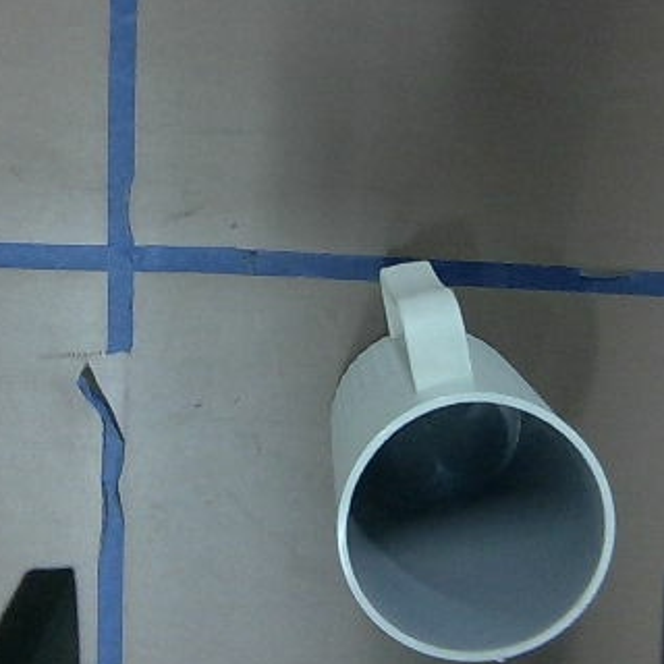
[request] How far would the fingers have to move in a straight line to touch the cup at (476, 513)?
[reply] The fingertips are 21.9 centimeters from the cup at (476, 513).
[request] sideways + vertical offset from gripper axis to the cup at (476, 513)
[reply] To center the cup at (476, 513) on the tool axis, the gripper moves 5.7 centimeters right and 6.7 centimeters down.
